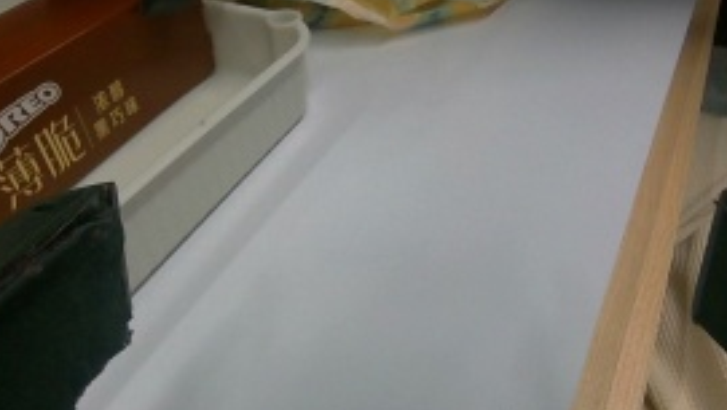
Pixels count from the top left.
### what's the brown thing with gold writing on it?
an oreo box

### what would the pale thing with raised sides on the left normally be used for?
it's normally used for holding or carrying small items together.

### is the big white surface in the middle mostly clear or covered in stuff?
it's mostly clear, with nothing sitting on its middle.

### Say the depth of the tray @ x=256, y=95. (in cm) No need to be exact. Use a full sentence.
The distance from the camera to the tray @ x=256, y=95 is 23cm.

